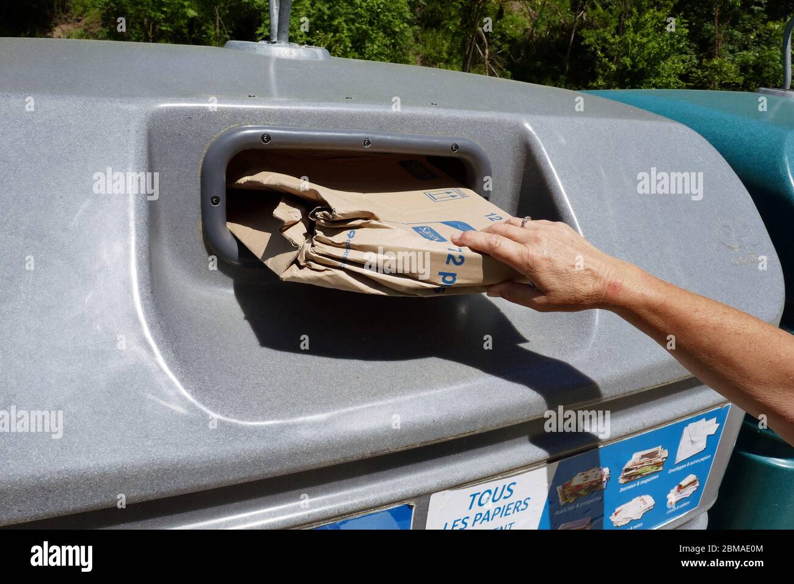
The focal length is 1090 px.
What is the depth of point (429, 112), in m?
1.238
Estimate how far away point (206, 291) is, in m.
1.205
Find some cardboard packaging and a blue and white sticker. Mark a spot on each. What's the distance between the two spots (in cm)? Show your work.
Cardboard packaging: at (363, 223), depth: about 113.0 cm
Blue and white sticker: at (595, 485), depth: about 122.0 cm
Gap across the image: about 38.5 cm
Depth gap = 122.0 - 113.0 = 9.0 cm
Distance = sqrt(gap across the image^2 + depth gap^2) = sqrt(38.5^2 + 9.0^2) = 39.5 cm
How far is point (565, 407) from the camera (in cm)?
115.5
